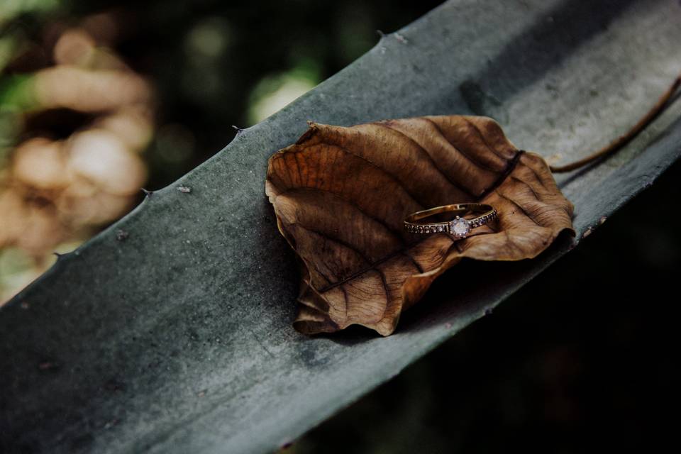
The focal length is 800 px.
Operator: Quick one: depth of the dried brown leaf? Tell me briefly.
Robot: Maybe 16.9 cm.
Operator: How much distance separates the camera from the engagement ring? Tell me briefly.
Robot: Somewhere near 16.8 cm.
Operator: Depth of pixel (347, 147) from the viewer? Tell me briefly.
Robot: 16.3 cm from the camera.
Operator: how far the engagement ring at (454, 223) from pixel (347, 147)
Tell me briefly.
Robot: I get 2.8 cm.
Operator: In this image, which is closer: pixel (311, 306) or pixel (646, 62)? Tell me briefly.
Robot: Pixel (311, 306) sits closer.
